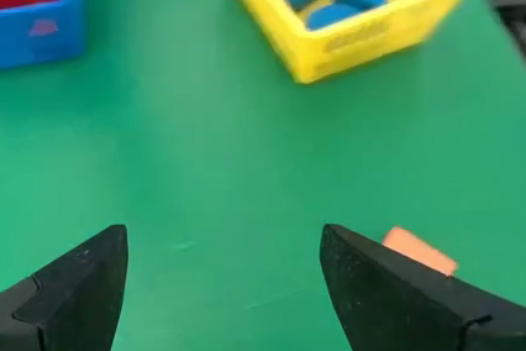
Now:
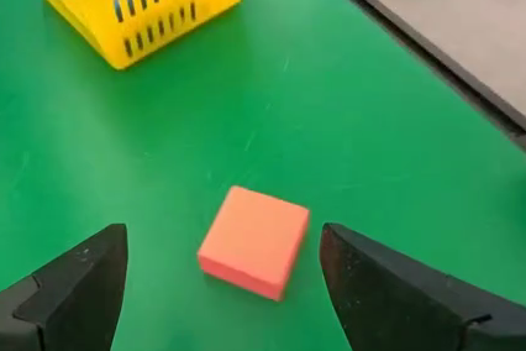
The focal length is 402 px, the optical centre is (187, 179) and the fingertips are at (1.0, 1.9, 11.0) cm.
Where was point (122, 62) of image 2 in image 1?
[308, 78]
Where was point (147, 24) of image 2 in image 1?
[343, 55]
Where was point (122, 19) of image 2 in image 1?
[327, 51]
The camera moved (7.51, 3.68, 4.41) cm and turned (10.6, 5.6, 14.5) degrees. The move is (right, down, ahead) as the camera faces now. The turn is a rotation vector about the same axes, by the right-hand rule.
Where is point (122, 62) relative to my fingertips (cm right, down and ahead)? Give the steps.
Match in image 1: (308, 78)
Lens distortion: small
Without the rotation = (308, 78) rotated by (-10.6, -5.6, -14.5) degrees = (245, 134)
Disparity in x = 245 - 122 = 123 px
Pixels from centre = 245 - 187 = 58 px
Depth = (focal length × move right - pixels from centre × move ahead) / disparity = (402 × 7.51 - 58 × 4.41) / 123 = (3019.02 - 255.78) / 123 = 2763.24 / 123 = 22.5 cm
Right of the camera = (x - centre x) × depth / focal length = (122 - 187) × 22.5 / 402 = -3.6 cm
Down from the camera = (y - centre y) × depth / focal length = (62 - 179) × 22.5 / 402 = -6.5 cm
From the fingertips = (right, down, depth) - fingertips = (-3.6, -6.5, 22.5) - (1.0, 1.9, 11.0) = (-4.6, -8.4, 11.5) cm
Between the fingers? no
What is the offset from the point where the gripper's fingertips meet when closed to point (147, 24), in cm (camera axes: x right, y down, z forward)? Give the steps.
Match in image 1: (343, 55)
Lens distortion: small
Without the rotation = (343, 55) rotated by (-10.6, -5.6, -14.5) degrees = (270, 107)
Disparity in x = 270 - 147 = 123 px
Pixels from centre = 270 - 187 = 83 px
Depth = (focal length × move right - pixels from centre × move ahead) / disparity = (402 × 7.51 - 83 × 4.41) / 123 = (3019.02 - 366.03) / 123 = 2652.99 / 123 = 21.6 cm
Right of the camera = (x - centre x) × depth / focal length = (147 - 187) × 21.6 / 402 = -2.1 cm
Down from the camera = (y - centre y) × depth / focal length = (24 - 179) × 21.6 / 402 = -8.3 cm
From the fingertips = (right, down, depth) - fingertips = (-2.1, -8.3, 21.6) - (1.0, 1.9, 11.0) = (-3.1, -10.2, 10.6) cm
Between the fingers? no
